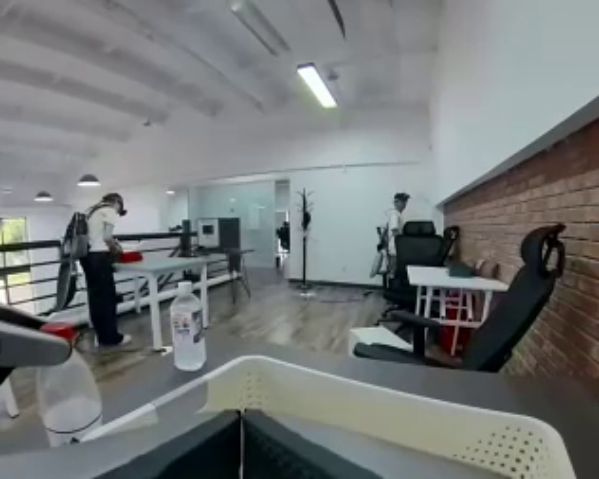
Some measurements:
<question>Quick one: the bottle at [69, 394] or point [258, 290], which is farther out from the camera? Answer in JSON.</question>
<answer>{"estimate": "point [258, 290]"}</answer>
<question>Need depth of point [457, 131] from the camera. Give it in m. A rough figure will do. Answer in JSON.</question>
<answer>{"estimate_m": 2.5}</answer>
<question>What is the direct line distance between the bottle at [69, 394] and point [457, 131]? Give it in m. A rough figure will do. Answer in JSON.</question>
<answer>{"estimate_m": 3.1}</answer>
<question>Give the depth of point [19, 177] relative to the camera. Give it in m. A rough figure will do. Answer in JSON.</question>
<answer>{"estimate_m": 4.3}</answer>
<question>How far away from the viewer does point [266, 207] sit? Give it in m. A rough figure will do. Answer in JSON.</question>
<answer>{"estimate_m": 5.5}</answer>
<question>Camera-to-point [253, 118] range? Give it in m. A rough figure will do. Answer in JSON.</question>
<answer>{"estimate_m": 5.4}</answer>
